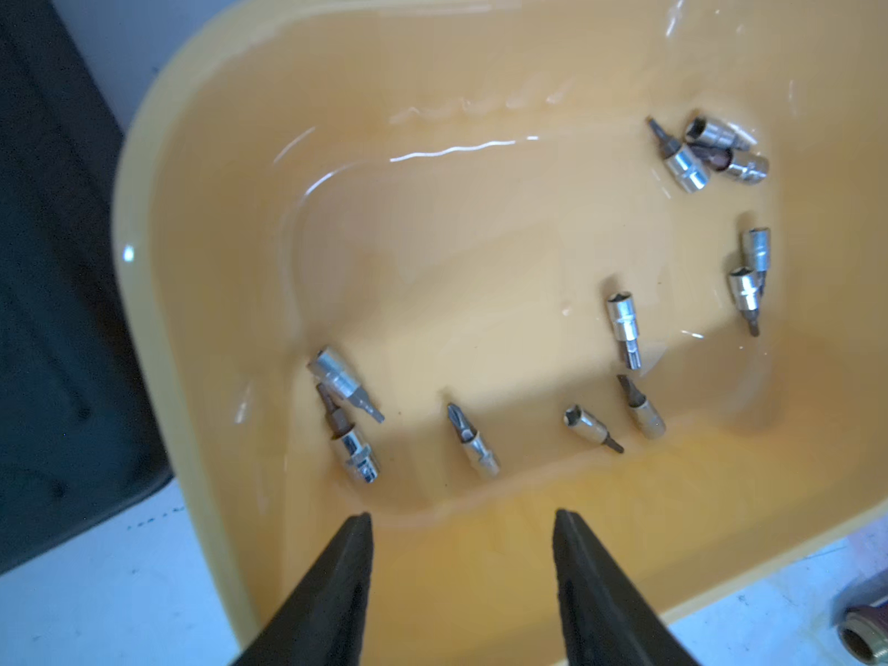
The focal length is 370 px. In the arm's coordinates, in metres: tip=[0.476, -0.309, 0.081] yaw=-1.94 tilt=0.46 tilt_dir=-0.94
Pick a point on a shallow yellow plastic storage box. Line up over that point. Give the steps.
Shallow yellow plastic storage box: pixel (397, 186)
Spot straight below the gripper: (427, 448)
Error right in the image ≈ -0.011 m
Error up in the image ≈ 0.092 m
Image right, in the arm's axes = (cos(yaw), sin(yaw)) = (cos(-1.94), sin(-1.94)) = (-0.361, -0.933)
Image up, in the arm's axes = (-sin(yaw), cos(yaw)) = (0.933, -0.361)
Move = error right × image right + error up × image up = -0.011 × (-0.361, -0.933) + 0.092 × (0.933, -0.361) = (0.090, -0.023) m
Goal = tip + move = (0.476, -0.309) + (0.090, -0.023) = (0.566, -0.332) m
Length of the move = √(0.090² + (-0.023)²) = 0.093 m
Lined up to begin with (within 0.02 m)? 0.093 ≥ 0.02, so no
